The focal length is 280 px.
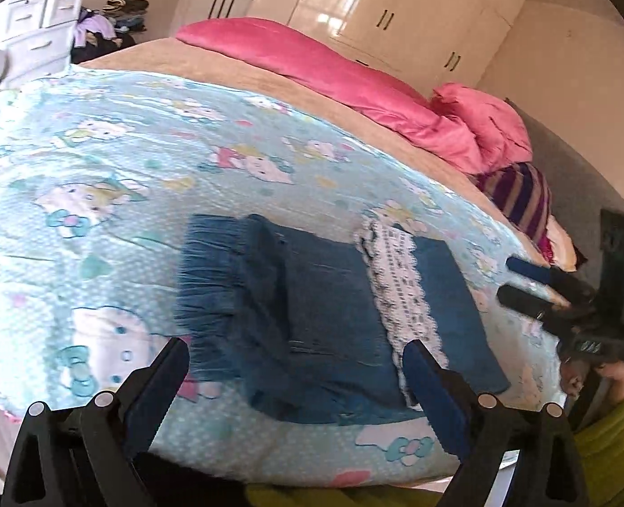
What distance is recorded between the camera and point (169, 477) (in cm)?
10.7

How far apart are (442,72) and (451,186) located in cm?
236.6

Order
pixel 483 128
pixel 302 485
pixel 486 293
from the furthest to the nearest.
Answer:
pixel 483 128 → pixel 486 293 → pixel 302 485

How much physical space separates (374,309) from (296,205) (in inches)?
6.04

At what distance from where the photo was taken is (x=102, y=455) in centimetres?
3.5

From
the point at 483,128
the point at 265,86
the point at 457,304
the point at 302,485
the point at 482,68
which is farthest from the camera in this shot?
the point at 482,68

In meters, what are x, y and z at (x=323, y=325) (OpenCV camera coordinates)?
(0.009, 0.053, 0.201)

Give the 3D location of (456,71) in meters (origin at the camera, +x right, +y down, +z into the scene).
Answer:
(1.520, -1.887, 2.080)

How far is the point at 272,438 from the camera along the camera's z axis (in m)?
0.152

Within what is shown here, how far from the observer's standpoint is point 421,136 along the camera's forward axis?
85.1 cm

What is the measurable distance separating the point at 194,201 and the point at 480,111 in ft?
3.578

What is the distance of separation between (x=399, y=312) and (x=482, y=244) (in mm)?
409

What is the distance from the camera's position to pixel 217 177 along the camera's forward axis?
29.9 cm

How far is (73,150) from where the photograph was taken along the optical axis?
0.734 ft

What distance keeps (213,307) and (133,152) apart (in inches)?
9.76

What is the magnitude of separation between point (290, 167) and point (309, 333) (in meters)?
0.270

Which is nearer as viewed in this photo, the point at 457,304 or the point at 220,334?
the point at 220,334

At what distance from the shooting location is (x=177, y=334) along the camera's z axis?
16.4 centimetres

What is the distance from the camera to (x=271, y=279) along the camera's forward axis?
0.179 meters

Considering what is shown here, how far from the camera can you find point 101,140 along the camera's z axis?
10.05 inches

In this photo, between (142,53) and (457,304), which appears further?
(142,53)

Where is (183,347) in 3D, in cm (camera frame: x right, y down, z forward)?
(-5.1, 3.8, 9.7)

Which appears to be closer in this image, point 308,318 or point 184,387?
point 184,387
